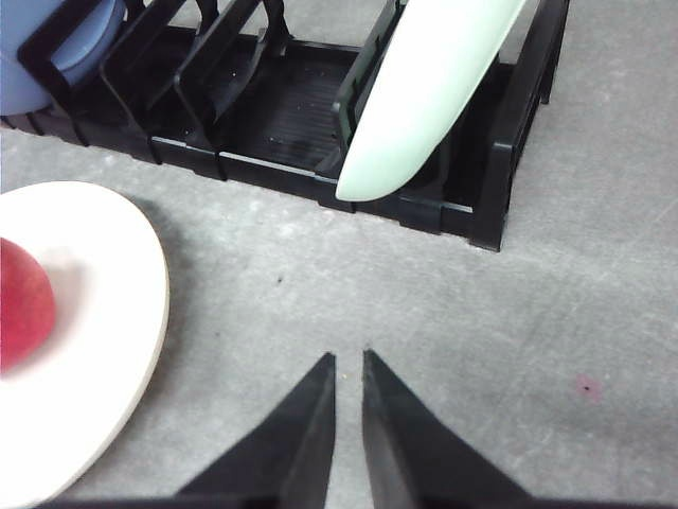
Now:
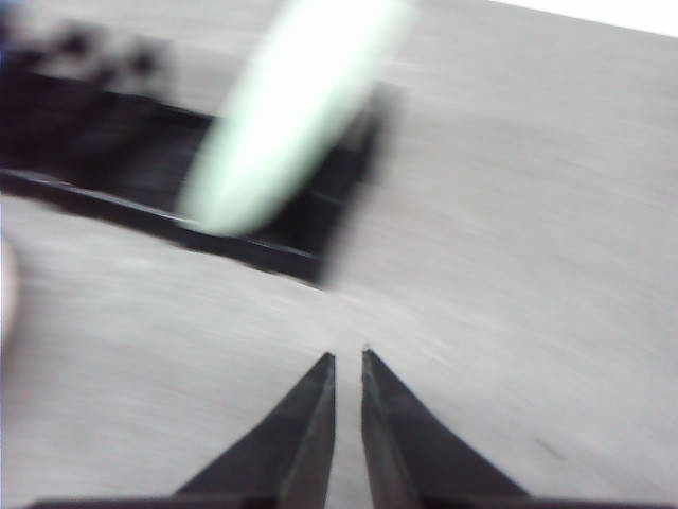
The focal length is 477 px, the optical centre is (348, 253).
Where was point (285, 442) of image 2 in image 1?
on the gripper
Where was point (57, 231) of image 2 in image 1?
[198, 198]
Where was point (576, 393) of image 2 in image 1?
out of view
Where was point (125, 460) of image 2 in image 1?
hidden
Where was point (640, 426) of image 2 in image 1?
out of view
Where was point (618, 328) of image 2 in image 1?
out of view
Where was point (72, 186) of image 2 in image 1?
[206, 147]
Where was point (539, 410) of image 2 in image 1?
out of view
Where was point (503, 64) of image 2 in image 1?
out of view
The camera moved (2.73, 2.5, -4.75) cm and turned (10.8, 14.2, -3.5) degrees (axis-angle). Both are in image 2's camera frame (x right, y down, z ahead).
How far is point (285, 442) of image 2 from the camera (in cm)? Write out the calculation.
In image 1: it moves with the camera, so can't triangulate
Estimated depth ≈ 8.1 cm
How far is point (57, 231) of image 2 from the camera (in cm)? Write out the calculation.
In image 1: (198, 198)
Lens distortion: small
Corrected for the turn = (198, 198) rotated by (-10.8, -14.2, 3.5) degrees = (57, 273)
Parallax in y = 273 − 231 = 42 px
Pixels from centre = 273 − 253 = 20 px
Depth = (focal length × move down − pixels from centre × move ahead) ÷ parallax = (477 × 2.5 − 20 × (-4.75)) ÷ 42 = (1192.5 − (-95)) ÷ 42 = 1287.5 ÷ 42 = 30.7 cm
